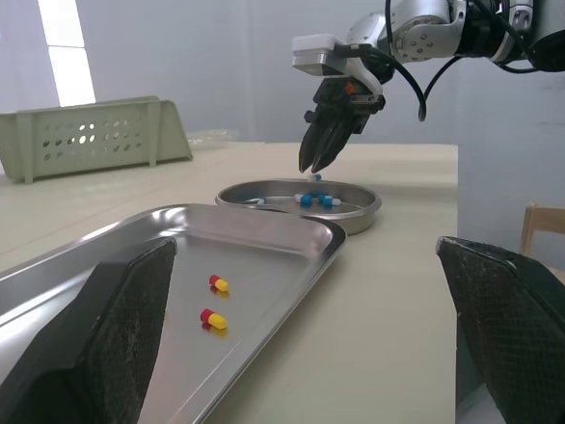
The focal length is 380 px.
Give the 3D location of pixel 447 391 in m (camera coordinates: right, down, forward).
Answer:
(0.080, 0.087, 0.183)

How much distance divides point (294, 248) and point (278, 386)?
0.148 meters

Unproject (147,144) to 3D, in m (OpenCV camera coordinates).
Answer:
(-0.249, -0.127, 0.700)

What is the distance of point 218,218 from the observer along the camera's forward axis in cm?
37.0

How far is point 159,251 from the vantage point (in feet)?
0.292

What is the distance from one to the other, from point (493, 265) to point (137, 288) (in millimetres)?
72

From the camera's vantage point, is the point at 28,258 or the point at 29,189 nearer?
the point at 28,258

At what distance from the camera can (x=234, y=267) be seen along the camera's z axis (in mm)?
311

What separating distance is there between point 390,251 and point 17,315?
0.286 m

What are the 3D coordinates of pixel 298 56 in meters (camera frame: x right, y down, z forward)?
(0.016, -0.156, 0.380)

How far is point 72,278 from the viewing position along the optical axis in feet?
0.995

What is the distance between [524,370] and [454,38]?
1.322 feet

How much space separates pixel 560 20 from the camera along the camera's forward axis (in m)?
0.343

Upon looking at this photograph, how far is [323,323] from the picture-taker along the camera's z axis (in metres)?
0.239

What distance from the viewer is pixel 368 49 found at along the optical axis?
38.0cm

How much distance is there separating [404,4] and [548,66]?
156 mm

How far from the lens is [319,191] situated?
1.462 ft

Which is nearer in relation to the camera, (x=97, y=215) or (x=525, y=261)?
(x=525, y=261)

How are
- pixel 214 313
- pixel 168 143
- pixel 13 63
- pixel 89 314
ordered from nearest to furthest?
pixel 89 314, pixel 214 313, pixel 168 143, pixel 13 63

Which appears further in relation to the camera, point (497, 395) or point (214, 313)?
point (214, 313)

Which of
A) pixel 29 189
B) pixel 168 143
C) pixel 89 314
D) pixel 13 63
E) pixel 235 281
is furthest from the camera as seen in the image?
pixel 13 63

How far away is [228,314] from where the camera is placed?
0.813 ft

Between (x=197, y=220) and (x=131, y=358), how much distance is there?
0.317 m
